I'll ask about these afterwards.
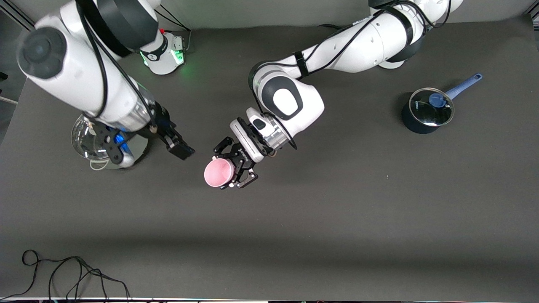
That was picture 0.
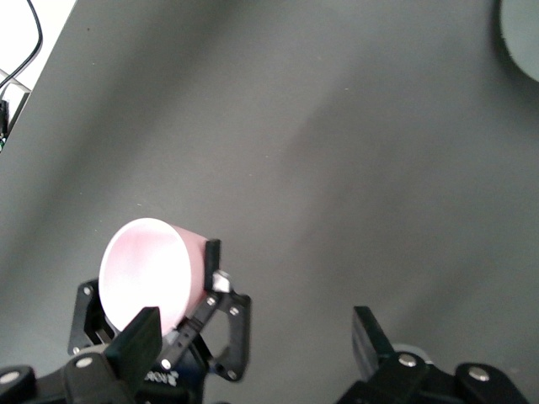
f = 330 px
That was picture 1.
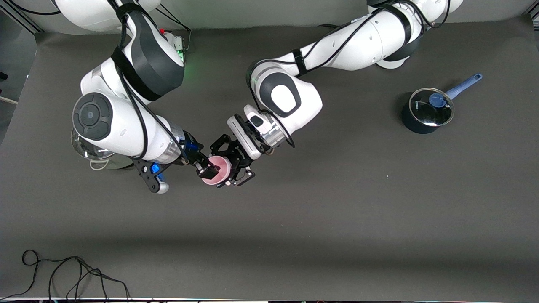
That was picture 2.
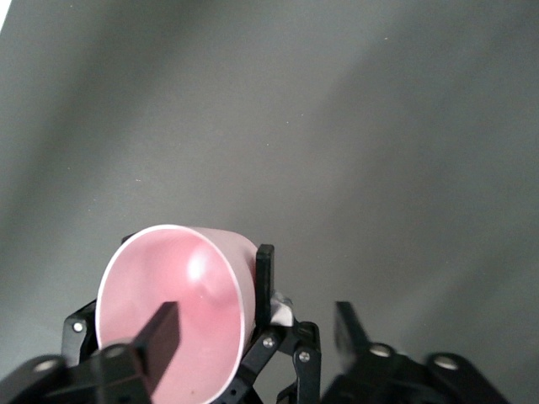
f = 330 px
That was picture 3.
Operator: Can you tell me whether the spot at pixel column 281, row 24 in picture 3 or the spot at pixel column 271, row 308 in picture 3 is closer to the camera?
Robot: The spot at pixel column 271, row 308 in picture 3.
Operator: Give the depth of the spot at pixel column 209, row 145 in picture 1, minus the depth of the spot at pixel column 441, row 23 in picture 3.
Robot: 14.1 cm.
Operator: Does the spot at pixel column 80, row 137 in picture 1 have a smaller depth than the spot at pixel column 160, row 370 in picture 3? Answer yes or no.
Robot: No.
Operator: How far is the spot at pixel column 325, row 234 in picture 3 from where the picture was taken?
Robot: ~52.6 cm.
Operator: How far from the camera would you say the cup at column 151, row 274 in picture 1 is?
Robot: ~25.7 cm.
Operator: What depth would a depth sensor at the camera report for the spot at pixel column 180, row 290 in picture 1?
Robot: ~23.3 cm.
